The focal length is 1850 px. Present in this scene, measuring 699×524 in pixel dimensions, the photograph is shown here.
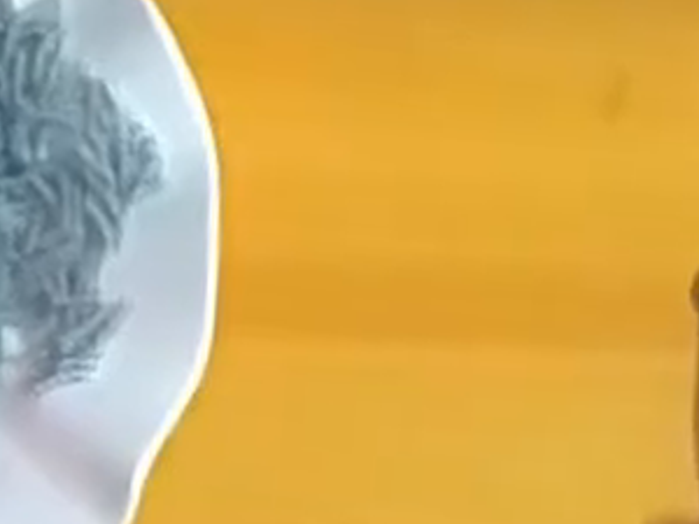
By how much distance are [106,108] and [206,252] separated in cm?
3.9

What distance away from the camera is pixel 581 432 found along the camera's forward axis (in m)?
0.404

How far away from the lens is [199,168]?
0.401 m

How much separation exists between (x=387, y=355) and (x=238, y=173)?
0.050 meters

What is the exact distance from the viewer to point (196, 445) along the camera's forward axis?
0.391 m

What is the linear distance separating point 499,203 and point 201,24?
0.247 ft

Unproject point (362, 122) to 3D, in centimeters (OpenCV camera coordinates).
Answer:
(0.3, -3.1, 41.0)

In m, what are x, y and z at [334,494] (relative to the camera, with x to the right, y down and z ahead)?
(-0.003, 0.050, 0.397)

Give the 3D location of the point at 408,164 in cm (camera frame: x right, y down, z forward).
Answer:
(1.3, -2.2, 41.1)

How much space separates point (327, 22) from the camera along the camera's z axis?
41.2 centimetres

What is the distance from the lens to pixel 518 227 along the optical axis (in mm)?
412

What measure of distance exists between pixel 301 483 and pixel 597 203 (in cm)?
9.1

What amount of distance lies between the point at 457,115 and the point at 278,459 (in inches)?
3.41

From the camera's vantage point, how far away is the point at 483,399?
405 mm

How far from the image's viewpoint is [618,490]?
1.315ft

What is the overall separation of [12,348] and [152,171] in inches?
1.97

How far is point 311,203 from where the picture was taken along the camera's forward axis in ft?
1.328

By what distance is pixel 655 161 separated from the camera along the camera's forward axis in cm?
41.4
